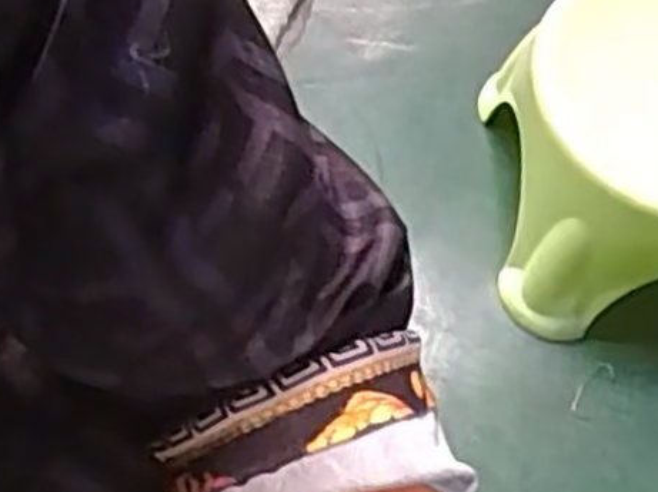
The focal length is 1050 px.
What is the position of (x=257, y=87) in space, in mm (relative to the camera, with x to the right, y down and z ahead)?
(-19, -43, 285)

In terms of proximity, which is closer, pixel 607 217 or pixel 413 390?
pixel 413 390

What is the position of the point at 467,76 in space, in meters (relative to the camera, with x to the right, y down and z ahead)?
(0.112, -0.137, 0.837)

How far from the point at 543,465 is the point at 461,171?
0.239 m

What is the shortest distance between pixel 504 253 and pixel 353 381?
1.606ft

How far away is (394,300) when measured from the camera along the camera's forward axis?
32.5 centimetres

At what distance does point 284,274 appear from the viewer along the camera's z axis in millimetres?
294

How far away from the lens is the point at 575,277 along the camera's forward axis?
688 mm

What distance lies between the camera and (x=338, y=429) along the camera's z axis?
30.5cm

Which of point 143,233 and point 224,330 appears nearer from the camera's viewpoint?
point 143,233

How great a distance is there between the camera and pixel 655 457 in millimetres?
694

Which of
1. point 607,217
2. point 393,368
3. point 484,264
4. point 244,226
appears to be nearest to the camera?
point 244,226

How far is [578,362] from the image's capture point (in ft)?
2.364

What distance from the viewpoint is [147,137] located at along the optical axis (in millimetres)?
233

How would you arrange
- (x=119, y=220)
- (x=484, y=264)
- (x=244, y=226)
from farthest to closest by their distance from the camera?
1. (x=484, y=264)
2. (x=244, y=226)
3. (x=119, y=220)

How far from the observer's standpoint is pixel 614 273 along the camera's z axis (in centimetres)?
67.4

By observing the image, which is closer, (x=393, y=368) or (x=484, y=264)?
(x=393, y=368)

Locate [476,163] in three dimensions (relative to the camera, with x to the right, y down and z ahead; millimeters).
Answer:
(115, -65, 812)

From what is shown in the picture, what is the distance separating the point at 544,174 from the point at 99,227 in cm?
46.2

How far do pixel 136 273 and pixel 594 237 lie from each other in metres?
0.446

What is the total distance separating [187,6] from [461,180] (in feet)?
1.922

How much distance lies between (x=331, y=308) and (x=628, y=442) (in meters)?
0.454

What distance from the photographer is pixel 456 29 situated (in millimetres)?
858
